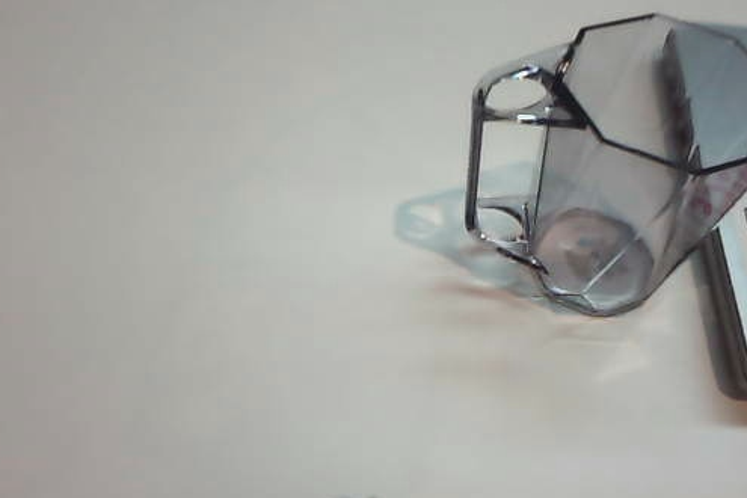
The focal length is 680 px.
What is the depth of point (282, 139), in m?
0.351
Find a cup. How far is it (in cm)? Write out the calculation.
Pixel: (657, 115)
Endpoints: (506, 254), (709, 28)
Span in the image = √((709 − 506)² + (254 − 28)²) = 304 px
Physical span ≈ 12.4 cm
Depth = focal length × physical span ÷ span in the image = 680 × 12.4 ÷ 304 = 27.7 cm
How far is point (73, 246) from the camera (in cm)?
30.6
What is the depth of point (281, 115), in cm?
36.1
